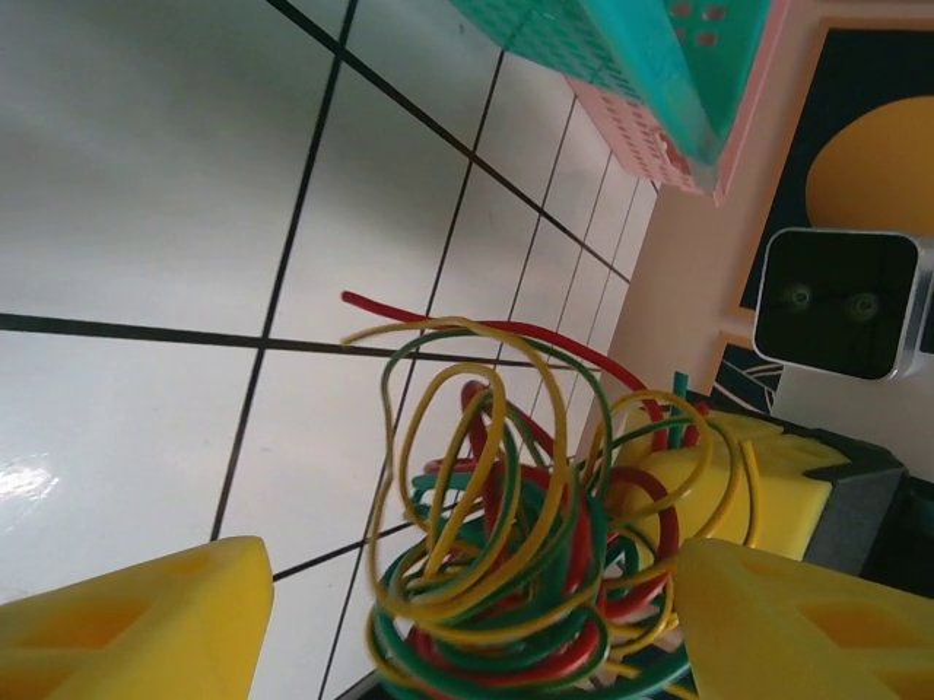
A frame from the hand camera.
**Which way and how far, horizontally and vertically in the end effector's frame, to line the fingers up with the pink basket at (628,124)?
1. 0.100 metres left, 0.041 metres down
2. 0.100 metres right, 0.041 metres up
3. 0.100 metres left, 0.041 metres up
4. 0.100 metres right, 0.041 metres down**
2

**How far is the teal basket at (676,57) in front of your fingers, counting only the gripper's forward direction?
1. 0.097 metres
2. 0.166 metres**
1

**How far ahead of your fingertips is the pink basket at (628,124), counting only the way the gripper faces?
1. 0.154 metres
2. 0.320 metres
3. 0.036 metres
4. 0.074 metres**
2

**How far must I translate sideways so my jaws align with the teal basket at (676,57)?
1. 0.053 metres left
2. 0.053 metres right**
2

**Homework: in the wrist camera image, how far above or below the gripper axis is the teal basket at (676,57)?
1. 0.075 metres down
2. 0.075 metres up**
2

